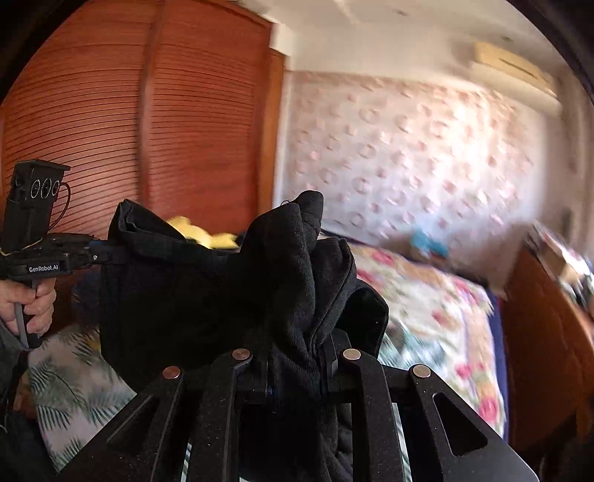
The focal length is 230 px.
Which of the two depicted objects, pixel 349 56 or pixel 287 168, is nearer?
pixel 349 56

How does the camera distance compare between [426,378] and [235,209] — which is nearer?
[426,378]

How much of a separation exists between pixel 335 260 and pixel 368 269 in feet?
3.830

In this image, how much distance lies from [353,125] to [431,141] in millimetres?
675

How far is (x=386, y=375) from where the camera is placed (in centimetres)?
7.0

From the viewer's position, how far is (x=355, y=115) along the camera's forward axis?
1.711 m

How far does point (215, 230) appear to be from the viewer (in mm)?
1374

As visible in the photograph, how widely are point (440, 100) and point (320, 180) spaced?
1.350m

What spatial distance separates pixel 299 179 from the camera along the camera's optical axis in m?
2.217

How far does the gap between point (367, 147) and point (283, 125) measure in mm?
879

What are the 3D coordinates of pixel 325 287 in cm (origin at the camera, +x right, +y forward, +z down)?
(1.5, 10.7, 1.6)

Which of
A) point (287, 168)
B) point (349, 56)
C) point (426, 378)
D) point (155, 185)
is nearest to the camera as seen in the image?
point (426, 378)

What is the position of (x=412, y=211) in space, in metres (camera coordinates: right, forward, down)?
(1.001, 1.747, -0.348)

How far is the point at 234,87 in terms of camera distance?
1.045m

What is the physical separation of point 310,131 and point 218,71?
121.5cm

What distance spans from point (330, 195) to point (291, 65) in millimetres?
1446

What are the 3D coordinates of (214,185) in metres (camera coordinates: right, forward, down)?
(-0.443, 1.250, -0.383)

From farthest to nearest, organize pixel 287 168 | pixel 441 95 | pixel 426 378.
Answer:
pixel 287 168
pixel 441 95
pixel 426 378

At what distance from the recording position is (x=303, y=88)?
1.834 metres

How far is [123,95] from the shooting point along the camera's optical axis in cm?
58.5

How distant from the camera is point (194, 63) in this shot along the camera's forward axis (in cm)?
77.5

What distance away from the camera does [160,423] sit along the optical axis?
46 millimetres

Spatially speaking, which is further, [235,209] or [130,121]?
[235,209]
